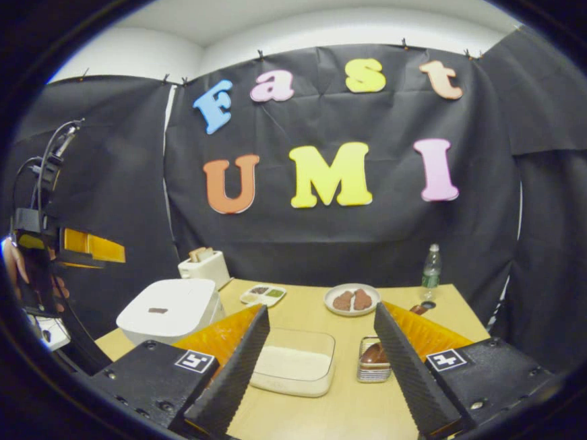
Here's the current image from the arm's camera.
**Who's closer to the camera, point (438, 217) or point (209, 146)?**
point (438, 217)

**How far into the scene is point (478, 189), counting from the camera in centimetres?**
67.1

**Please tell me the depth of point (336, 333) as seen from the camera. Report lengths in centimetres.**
50.7

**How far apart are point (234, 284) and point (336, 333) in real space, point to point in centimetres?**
54.6

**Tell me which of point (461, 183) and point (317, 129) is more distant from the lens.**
point (317, 129)

